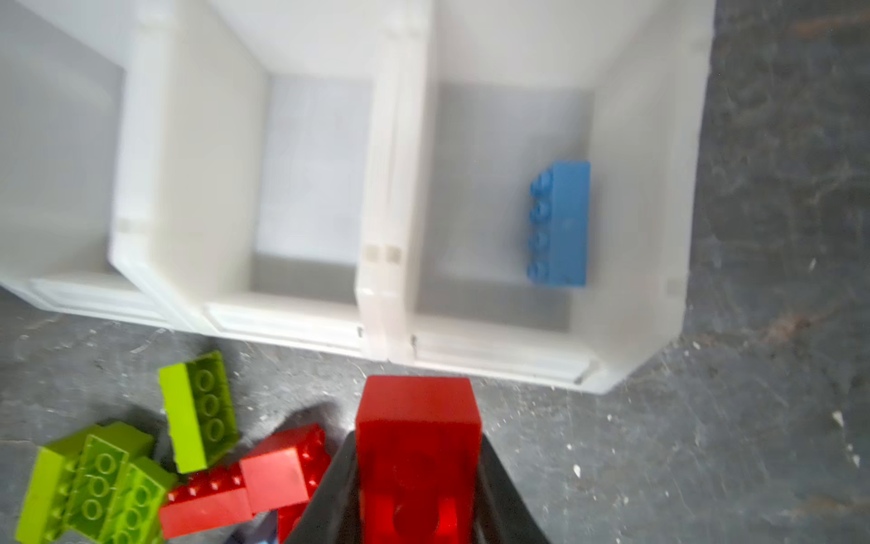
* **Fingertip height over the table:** 11.0 cm
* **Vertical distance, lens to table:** 20.5 cm
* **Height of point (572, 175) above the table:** 3.3 cm
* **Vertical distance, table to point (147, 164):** 8.0 cm
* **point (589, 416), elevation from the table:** 0.0 cm
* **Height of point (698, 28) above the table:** 7.7 cm
